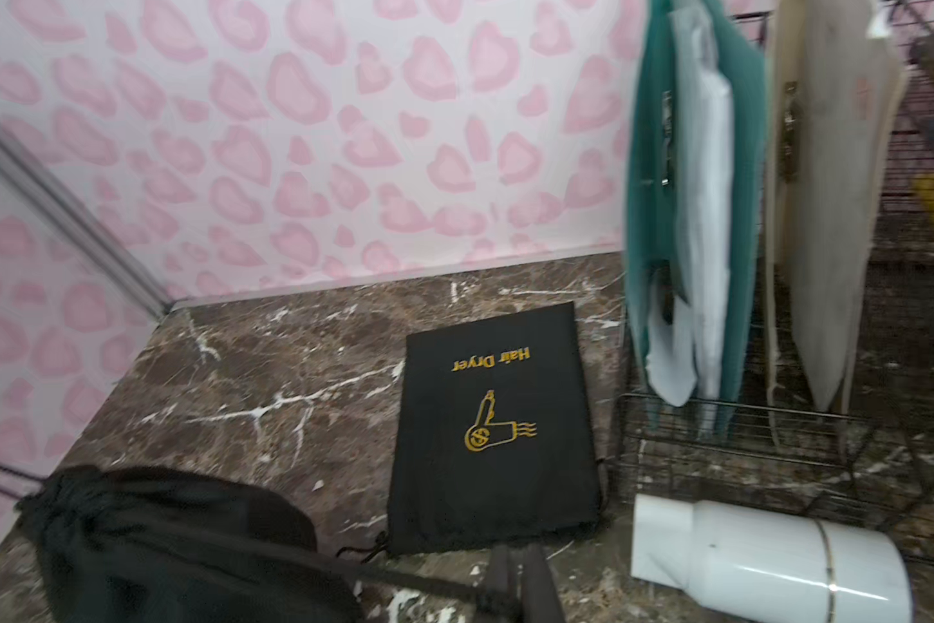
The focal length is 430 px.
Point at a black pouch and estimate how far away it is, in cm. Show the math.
Location: (493, 464)
Opposite edges: (396, 442), (589, 416)
Size in the image = sqrt((589 - 396)^2 + (442 - 416)^2) = 195 px
Physical size: about 19.8 cm
Depth = focal length * physical size / size in the image = 430 * 19.8 / 195 = 43.7 cm
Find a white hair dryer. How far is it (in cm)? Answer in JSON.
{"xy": [810, 576], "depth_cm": 26.7}
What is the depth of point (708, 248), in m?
0.25
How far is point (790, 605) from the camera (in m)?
0.27
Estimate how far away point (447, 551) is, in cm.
37.9
